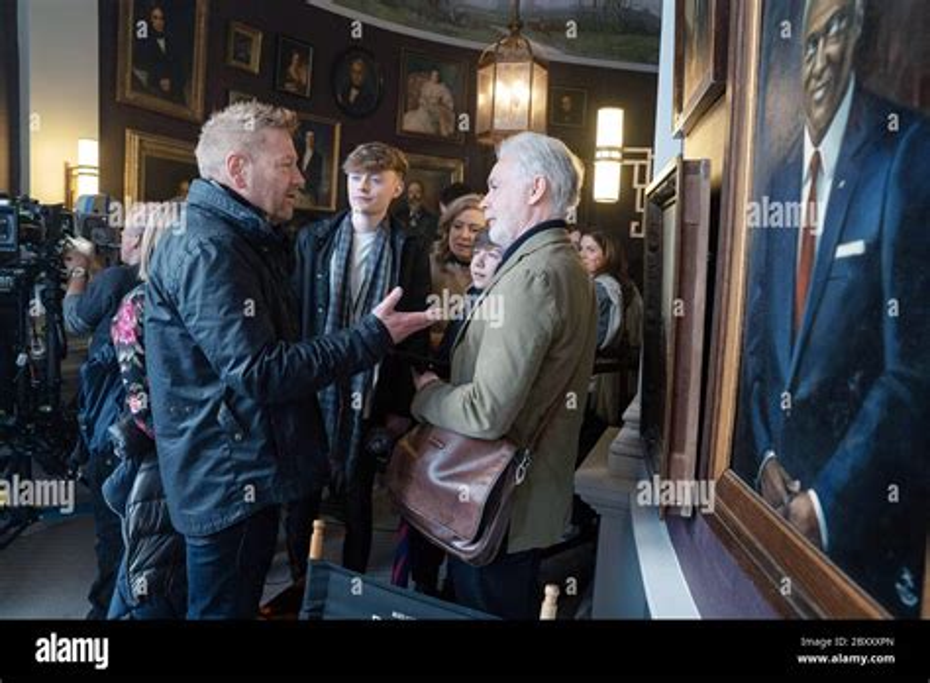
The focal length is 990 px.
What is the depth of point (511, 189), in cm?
250.8
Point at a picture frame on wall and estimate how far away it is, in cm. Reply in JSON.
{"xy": [675, 318], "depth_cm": 236.8}
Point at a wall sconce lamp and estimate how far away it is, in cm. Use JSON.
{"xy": [609, 154], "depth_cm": 471.6}
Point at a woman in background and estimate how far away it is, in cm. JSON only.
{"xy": [140, 466], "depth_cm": 279.4}
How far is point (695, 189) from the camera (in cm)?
234.5
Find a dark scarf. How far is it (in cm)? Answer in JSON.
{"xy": [338, 320], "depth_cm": 345.7}
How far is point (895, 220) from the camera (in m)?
1.606
